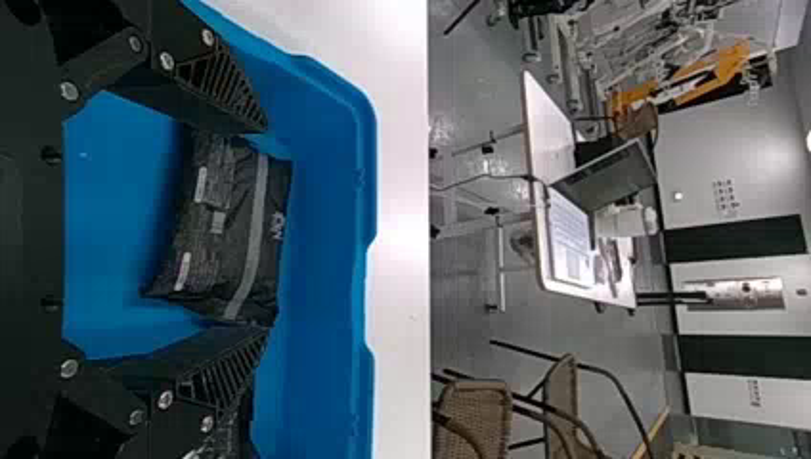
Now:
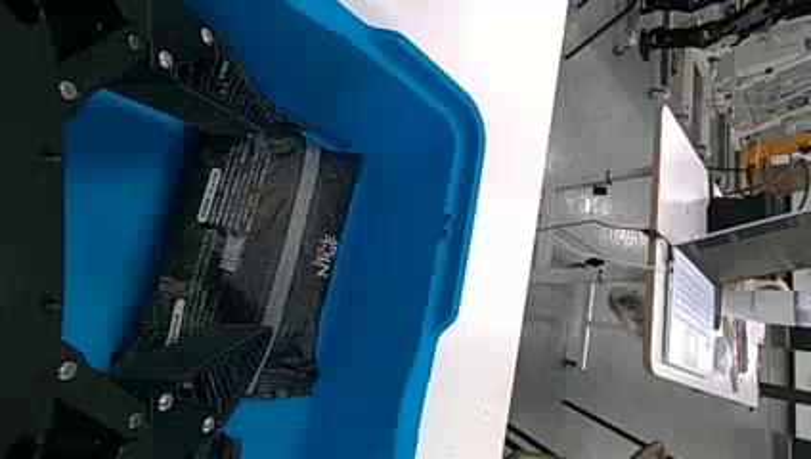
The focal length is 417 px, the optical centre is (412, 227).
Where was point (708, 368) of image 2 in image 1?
[590, 280]
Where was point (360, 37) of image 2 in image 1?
[284, 64]
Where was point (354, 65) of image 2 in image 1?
[282, 82]
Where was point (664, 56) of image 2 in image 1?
[531, 23]
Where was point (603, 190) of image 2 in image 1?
[490, 148]
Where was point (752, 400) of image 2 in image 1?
[630, 302]
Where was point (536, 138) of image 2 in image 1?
[418, 113]
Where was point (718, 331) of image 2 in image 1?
[595, 251]
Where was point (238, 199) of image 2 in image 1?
[218, 187]
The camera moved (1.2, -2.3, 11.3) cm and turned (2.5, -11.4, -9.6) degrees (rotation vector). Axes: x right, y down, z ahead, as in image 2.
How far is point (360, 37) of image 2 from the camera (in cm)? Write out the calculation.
Match in image 1: (284, 64)
Lens distortion: small
Without the rotation = (284, 64) rotated by (-2.5, 11.4, 9.6) degrees = (397, 78)
Disparity in y = 78 − 37 = 41 px
Pixels from centre = 78 − 227 = -149 px
Depth = (focal length × move down − pixels from centre × move ahead) / disparity = (417 × (-2.3) − (-149) × 11.3) / 41 = (-959.1 − (-1683.7)) / 41 = 724.6 / 41 = 17.7 cm
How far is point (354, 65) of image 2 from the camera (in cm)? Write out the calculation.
Match in image 1: (282, 82)
Lens distortion: small
Without the rotation = (282, 82) rotated by (-2.5, 11.4, 9.6) degrees = (393, 95)
Disparity in x = 393 − 354 = 39 px
Pixels from centre = 393 − 412 = -19 px
Depth = (focal length × move right − pixels from centre × move ahead) / disparity = (417 × 1.2 − (-19) × 11.3) / 39 = (500.4 − (-214.7)) / 39 = 715.1 / 39 = 18.3 cm
